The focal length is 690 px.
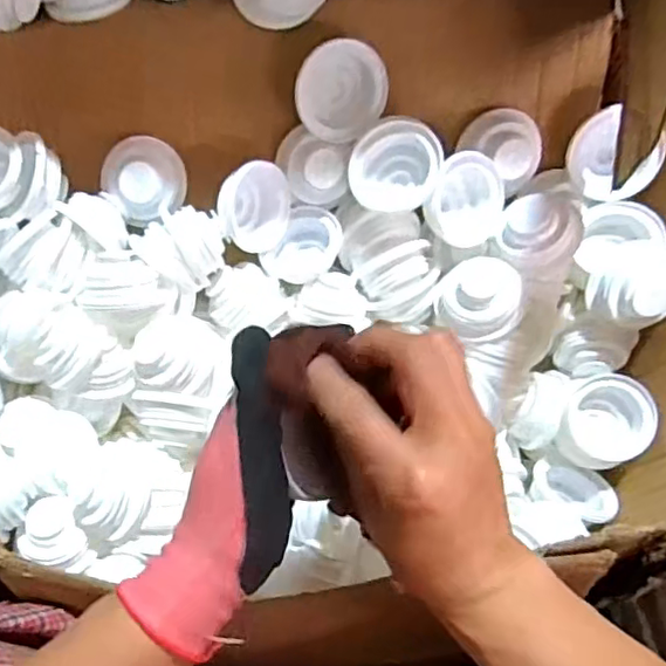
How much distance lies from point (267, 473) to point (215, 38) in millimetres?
461

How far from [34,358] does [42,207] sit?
126 mm

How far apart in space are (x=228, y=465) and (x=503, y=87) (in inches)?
18.70

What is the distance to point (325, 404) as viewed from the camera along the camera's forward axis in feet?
0.971

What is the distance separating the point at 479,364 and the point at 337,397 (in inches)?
12.77

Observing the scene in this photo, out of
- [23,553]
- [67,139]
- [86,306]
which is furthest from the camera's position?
[67,139]

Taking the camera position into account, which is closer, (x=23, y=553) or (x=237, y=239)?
(x=23, y=553)

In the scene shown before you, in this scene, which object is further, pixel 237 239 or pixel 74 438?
pixel 237 239

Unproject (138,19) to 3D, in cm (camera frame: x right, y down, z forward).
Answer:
(-17.0, -26.4, 61.8)

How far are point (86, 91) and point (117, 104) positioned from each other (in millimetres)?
28

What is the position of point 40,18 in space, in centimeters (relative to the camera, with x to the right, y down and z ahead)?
(-25.1, -26.3, 59.9)

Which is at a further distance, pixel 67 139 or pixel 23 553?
pixel 67 139

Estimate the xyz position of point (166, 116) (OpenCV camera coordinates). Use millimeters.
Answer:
(-151, -188, 629)

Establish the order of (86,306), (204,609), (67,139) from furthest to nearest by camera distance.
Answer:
(67,139)
(86,306)
(204,609)

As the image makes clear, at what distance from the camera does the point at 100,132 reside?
2.025ft

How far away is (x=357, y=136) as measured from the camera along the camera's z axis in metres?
0.613

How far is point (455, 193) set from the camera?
0.632m

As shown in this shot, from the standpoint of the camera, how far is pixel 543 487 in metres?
0.617

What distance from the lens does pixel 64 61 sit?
0.605 m

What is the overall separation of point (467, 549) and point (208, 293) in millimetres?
379

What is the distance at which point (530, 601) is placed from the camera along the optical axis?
30.7 centimetres

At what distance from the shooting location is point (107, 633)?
28.7 centimetres

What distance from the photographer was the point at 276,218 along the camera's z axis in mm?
634
